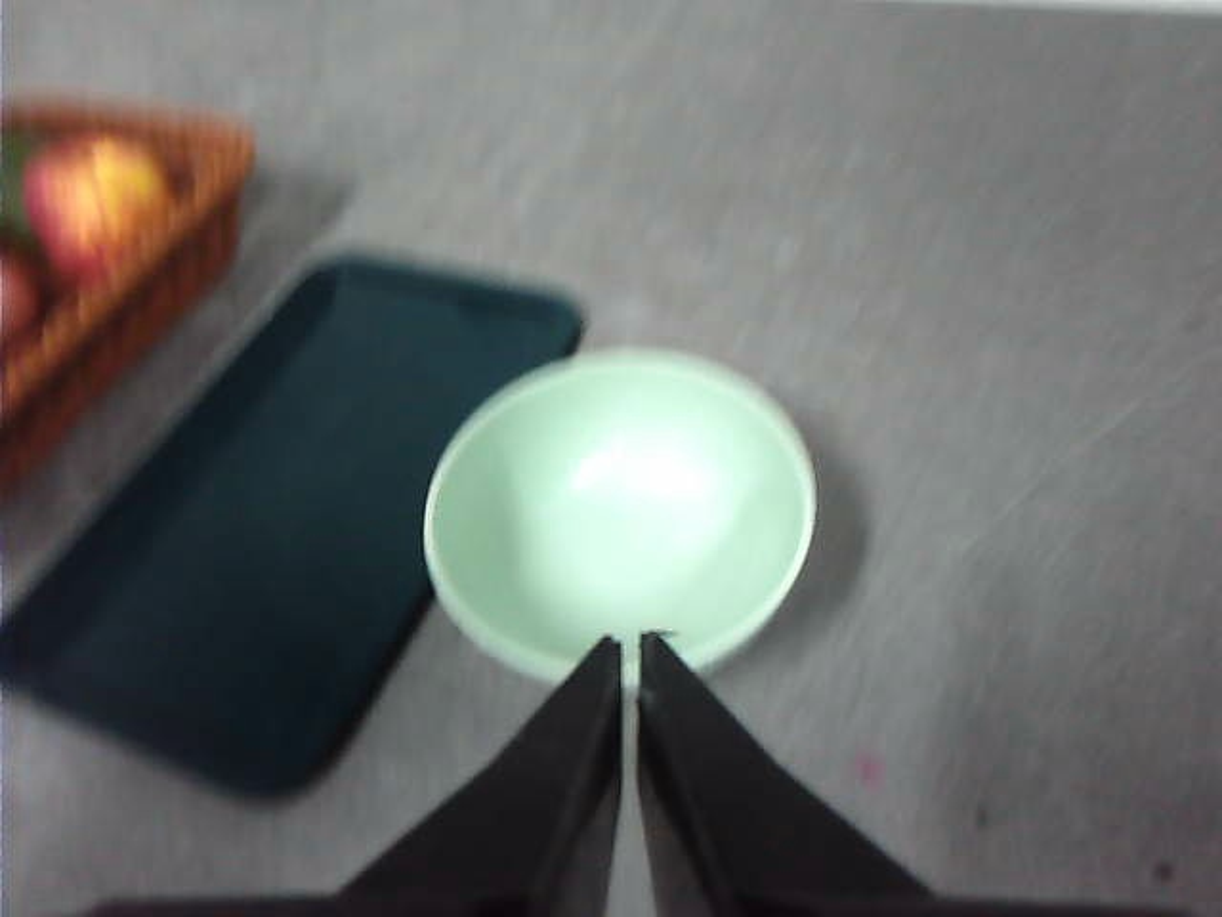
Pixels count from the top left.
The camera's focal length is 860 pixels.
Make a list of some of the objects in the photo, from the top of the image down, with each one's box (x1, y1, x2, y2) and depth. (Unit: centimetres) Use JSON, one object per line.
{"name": "brown wicker basket", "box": [0, 99, 254, 495], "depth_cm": 39.4}
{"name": "red yellow apple", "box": [23, 136, 172, 283], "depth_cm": 43.1}
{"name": "red yellow apple", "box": [0, 248, 42, 350], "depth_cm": 43.7}
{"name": "dark green tray", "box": [0, 258, 580, 795], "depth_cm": 35.2}
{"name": "light green bowl", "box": [424, 350, 815, 682], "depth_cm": 37.6}

